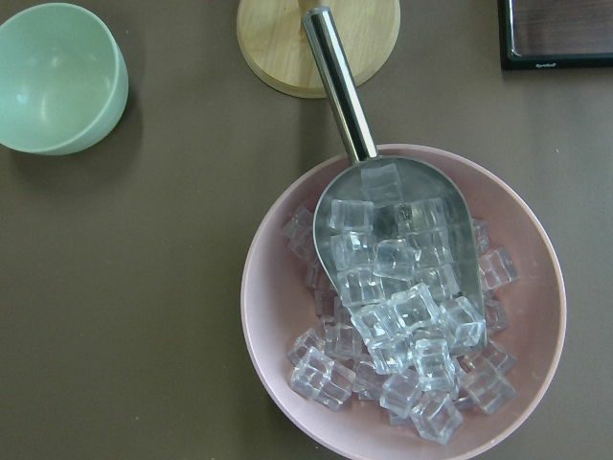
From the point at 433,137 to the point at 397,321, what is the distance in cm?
18.0

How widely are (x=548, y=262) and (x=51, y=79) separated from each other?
1.482 feet

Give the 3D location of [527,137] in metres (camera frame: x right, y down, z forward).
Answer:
(0.186, -0.077, 0.375)

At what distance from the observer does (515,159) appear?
37.3 cm

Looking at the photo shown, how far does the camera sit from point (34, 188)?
0.420 metres

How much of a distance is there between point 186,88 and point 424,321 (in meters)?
0.303

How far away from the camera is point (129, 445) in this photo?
37.3 cm

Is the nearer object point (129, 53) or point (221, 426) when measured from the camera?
point (221, 426)

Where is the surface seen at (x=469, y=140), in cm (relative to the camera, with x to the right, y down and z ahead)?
(13.9, -7.6, 38.0)

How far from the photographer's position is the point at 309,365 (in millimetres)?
301

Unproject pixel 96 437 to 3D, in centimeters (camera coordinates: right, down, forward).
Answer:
(-18.1, 17.9, 37.8)

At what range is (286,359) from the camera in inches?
12.38

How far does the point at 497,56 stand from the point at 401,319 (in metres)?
0.259

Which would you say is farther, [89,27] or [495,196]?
[89,27]

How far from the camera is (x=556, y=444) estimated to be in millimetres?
338

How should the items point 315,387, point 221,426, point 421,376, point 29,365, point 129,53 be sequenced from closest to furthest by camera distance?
point 421,376, point 315,387, point 221,426, point 29,365, point 129,53

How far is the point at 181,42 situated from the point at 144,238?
19.1 centimetres

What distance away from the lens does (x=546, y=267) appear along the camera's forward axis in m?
0.275

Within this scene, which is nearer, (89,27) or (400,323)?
(400,323)

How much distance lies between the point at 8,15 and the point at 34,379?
366 mm

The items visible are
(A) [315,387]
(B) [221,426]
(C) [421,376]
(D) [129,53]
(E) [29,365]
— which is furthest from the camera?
(D) [129,53]

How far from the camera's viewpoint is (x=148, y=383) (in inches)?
14.94

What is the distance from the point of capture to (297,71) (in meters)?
0.396
